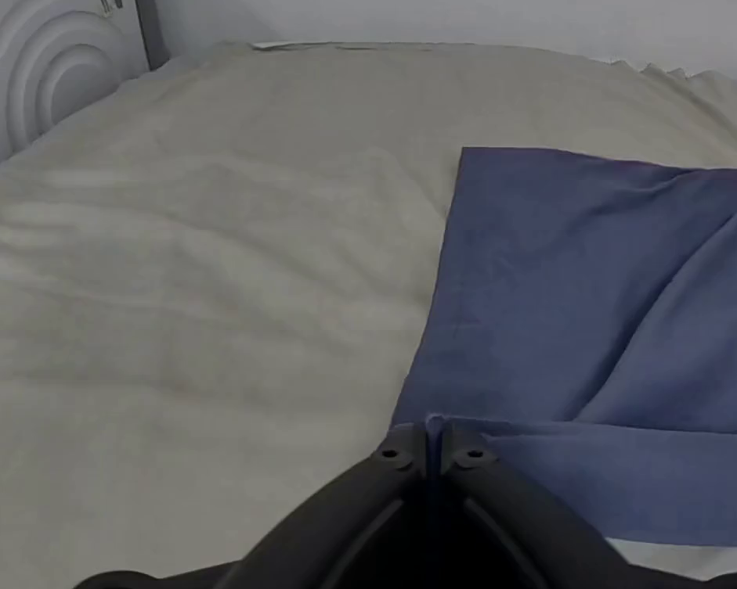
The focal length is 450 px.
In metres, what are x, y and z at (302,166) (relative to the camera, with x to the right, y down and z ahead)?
(-0.070, -0.131, 0.446)

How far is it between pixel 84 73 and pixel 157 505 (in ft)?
3.342

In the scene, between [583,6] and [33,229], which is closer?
[33,229]

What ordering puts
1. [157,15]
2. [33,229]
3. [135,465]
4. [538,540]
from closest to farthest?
1. [538,540]
2. [135,465]
3. [33,229]
4. [157,15]

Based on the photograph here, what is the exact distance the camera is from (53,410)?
256 mm

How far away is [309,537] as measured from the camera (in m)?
0.070

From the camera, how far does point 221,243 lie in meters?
0.361

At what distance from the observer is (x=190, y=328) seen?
300mm

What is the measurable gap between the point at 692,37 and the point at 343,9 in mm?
834

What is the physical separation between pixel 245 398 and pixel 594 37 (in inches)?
39.27

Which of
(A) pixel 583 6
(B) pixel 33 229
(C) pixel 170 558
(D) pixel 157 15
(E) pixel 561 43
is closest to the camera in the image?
(C) pixel 170 558

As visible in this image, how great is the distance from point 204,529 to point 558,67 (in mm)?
826

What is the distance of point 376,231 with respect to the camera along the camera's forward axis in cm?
35.6

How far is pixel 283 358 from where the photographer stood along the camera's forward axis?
0.906 feet

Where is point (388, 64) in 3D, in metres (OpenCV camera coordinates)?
(0.029, -0.405, 0.716)

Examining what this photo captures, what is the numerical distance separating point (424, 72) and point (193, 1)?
0.793 metres

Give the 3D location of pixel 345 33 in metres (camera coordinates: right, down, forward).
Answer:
(-0.072, -0.629, 0.958)

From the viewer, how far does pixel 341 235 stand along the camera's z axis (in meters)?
0.357

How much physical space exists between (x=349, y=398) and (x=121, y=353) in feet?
0.546

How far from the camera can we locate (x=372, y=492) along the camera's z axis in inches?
3.29

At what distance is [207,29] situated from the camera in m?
1.042

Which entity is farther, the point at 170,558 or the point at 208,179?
the point at 208,179

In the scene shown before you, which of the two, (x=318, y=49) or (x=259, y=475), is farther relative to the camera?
(x=318, y=49)
